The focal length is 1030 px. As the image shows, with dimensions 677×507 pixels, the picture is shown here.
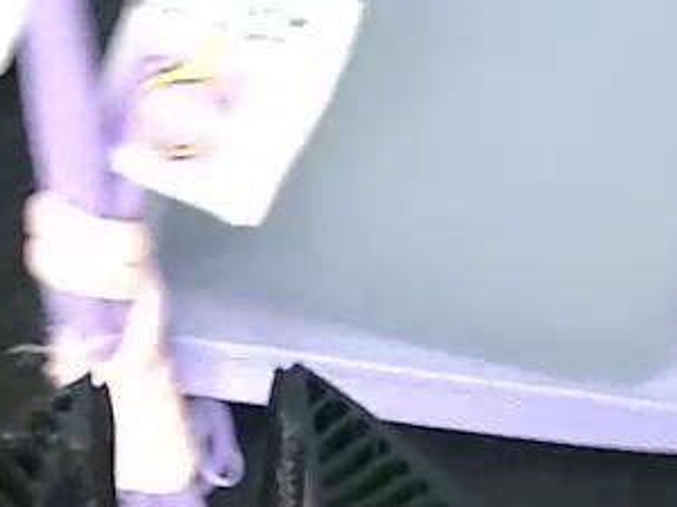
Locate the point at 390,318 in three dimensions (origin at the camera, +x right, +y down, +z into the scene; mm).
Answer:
(9, 12, 188)

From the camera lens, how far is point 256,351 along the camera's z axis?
0.602 ft

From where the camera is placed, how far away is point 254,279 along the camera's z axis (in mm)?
182

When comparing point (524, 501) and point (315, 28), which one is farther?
point (524, 501)

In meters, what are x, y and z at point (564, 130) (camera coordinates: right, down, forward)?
(0.038, -0.021, 0.185)

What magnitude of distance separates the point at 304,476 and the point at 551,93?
9.4cm

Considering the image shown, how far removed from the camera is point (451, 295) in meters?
0.189

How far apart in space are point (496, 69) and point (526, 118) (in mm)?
10

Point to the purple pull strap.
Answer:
[152, 451]

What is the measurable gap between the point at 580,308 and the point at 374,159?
0.047 meters

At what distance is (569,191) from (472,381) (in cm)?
3.8

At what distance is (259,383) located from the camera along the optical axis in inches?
7.25

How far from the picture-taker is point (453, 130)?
0.598 ft

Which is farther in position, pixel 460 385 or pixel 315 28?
pixel 460 385

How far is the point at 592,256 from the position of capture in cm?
19.2

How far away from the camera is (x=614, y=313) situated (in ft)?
0.639

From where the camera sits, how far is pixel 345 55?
17.6 cm
